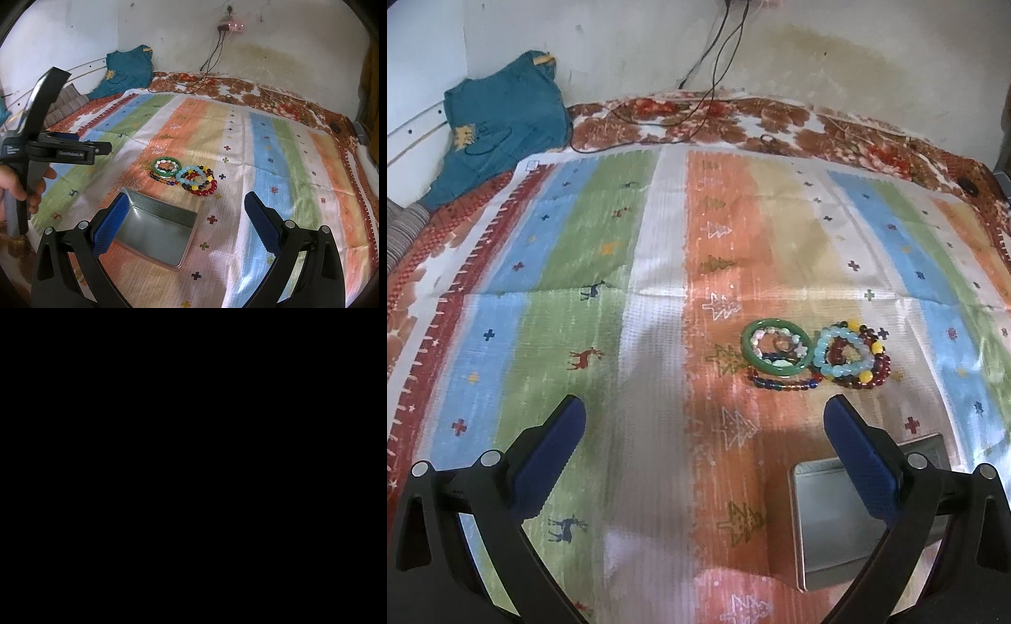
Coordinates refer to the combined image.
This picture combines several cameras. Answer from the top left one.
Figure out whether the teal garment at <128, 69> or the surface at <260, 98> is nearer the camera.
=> It looks like the surface at <260, 98> is nearer.
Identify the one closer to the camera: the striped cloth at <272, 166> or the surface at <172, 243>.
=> The surface at <172, 243> is nearer.
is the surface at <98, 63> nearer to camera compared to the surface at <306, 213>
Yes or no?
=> no
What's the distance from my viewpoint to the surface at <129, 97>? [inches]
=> 29.0in from the camera.
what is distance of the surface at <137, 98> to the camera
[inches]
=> 28.3in.
